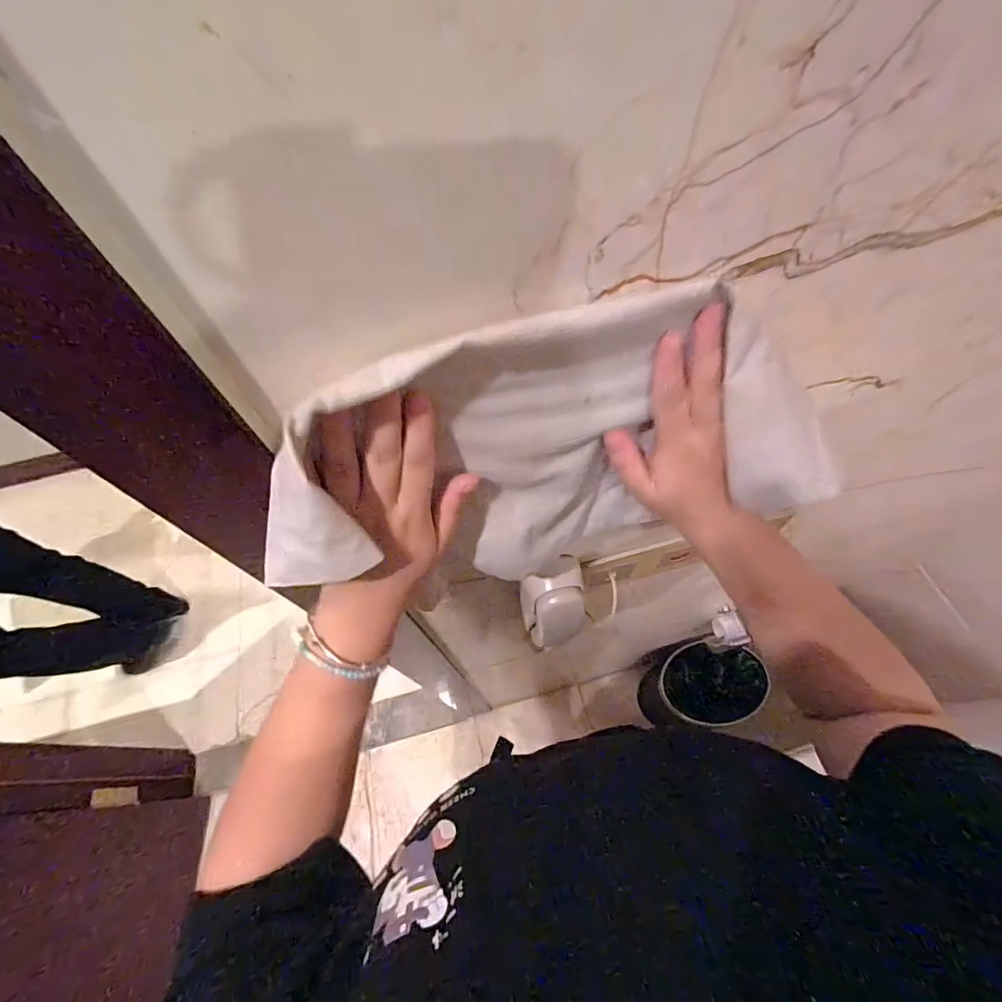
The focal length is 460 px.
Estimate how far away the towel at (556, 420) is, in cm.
27.0
